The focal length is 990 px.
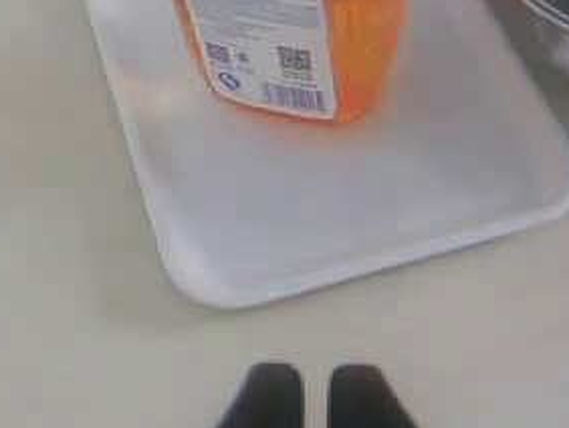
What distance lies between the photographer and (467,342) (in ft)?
1.342

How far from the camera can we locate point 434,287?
16.64 inches

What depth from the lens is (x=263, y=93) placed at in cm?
44.4

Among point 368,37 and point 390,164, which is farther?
point 390,164

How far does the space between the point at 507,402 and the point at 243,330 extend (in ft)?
0.364

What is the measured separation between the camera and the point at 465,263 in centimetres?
42.9

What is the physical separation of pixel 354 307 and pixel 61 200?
139 millimetres

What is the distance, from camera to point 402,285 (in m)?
0.423

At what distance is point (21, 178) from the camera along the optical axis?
453 millimetres

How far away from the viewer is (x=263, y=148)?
1.505 feet

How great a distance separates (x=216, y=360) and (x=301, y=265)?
56 millimetres

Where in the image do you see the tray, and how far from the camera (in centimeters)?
(354, 204), 44.3 centimeters

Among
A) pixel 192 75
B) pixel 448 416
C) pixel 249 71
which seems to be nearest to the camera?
pixel 448 416

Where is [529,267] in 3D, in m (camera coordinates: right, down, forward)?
(0.107, 0.023, 0.428)

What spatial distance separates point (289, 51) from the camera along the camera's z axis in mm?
412

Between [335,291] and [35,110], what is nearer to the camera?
[335,291]

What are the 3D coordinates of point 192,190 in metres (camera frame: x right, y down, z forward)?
(-0.041, -0.010, 0.446)

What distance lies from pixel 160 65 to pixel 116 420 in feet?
0.585
